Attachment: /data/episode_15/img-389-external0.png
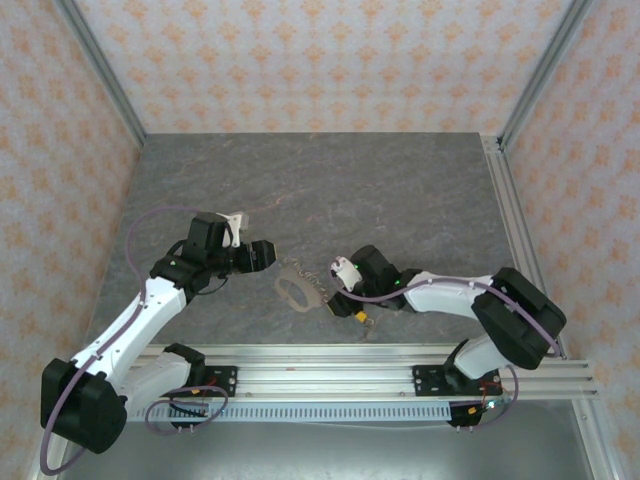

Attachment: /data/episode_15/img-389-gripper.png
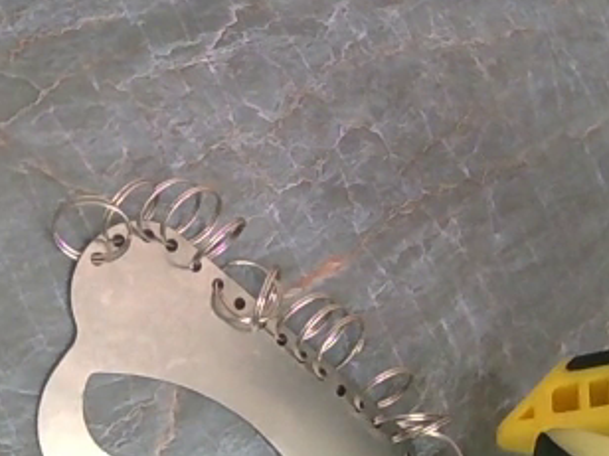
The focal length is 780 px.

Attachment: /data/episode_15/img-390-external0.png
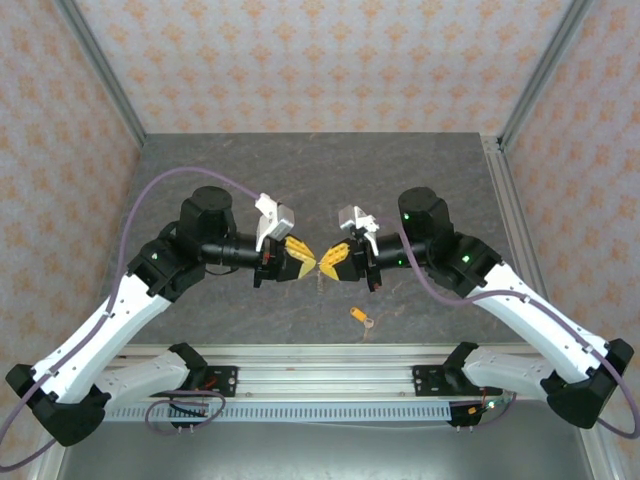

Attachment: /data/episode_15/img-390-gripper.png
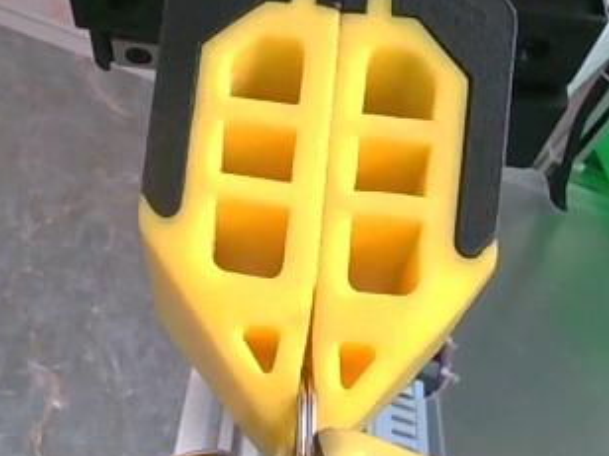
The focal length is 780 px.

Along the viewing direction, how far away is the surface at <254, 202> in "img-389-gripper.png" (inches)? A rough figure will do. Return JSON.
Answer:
{"estimate_in": 10}
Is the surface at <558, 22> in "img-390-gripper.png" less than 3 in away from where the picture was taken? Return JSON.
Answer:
{"estimate": false}
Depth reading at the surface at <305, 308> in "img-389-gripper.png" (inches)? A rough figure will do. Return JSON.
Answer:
{"estimate_in": 11}
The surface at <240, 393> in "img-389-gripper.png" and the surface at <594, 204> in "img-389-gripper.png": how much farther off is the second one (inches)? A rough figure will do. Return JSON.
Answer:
{"estimate_in": 5}
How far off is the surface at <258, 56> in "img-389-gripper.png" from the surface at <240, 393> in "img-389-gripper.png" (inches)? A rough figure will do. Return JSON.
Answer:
{"estimate_in": 5}
